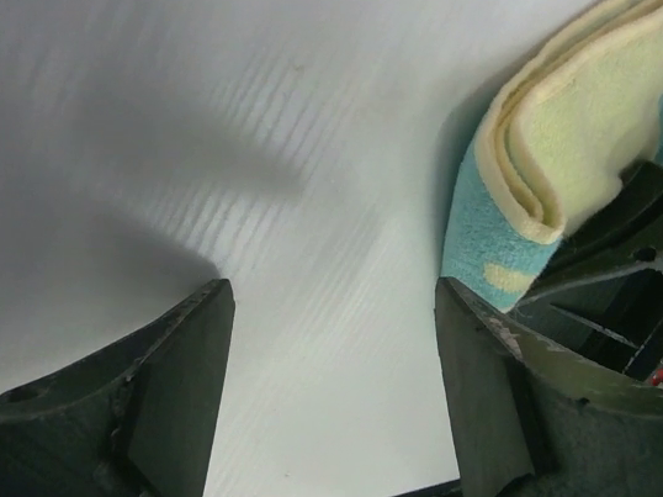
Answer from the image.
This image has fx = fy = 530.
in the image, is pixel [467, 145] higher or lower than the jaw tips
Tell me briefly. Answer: Pixel [467, 145] is higher in the image.
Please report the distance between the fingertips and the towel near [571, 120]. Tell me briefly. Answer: 12.2 cm in a straight line.
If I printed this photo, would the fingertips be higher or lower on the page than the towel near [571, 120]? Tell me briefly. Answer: The fingertips are lower in the photo.
